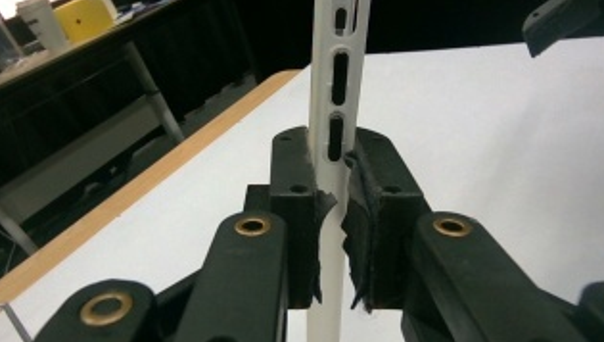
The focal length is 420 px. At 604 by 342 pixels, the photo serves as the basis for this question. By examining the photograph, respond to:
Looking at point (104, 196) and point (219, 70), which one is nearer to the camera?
point (104, 196)

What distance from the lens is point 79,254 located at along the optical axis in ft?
1.321

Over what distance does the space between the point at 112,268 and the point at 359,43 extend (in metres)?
0.352

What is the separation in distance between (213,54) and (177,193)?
84.46 inches

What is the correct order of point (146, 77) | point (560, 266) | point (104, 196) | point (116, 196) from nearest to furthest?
point (560, 266), point (116, 196), point (146, 77), point (104, 196)

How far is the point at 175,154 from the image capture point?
57.4 centimetres

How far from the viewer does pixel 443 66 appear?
510 millimetres

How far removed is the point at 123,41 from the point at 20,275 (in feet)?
2.948

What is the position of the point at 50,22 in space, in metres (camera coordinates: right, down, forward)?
(-0.676, -0.400, 1.108)

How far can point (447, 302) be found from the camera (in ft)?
0.211

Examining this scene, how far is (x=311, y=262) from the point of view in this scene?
0.290ft

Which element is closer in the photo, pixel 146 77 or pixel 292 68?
pixel 292 68

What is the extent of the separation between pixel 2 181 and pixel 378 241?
73.37 inches

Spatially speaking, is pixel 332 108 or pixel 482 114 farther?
pixel 482 114

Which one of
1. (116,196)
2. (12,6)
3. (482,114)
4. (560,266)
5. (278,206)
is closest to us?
(278,206)

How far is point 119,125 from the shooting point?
1720 mm

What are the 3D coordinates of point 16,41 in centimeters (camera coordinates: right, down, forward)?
(-84.1, -38.1, 120.8)

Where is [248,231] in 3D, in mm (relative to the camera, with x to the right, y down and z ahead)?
(-10, 11, 75)

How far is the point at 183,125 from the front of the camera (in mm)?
2292

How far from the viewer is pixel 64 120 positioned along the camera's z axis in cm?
173.2

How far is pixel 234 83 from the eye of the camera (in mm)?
2579

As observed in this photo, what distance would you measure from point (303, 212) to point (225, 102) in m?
2.382

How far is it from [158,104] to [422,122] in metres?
1.532
